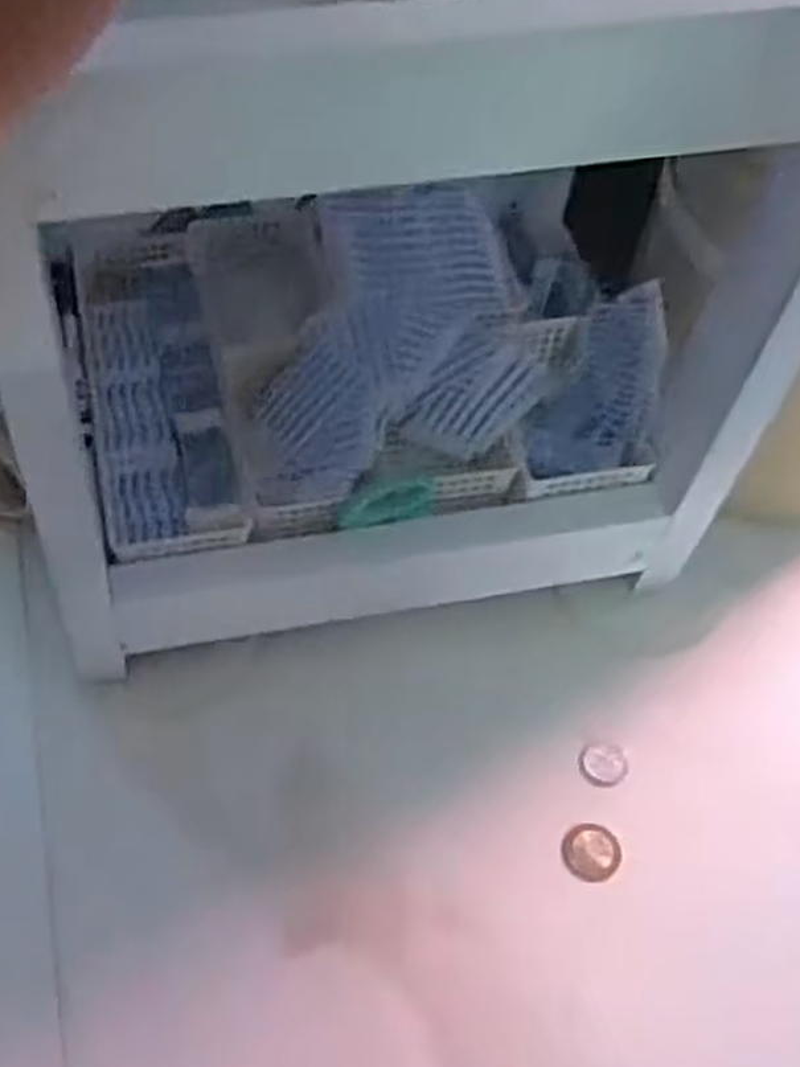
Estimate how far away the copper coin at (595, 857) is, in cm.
55.8
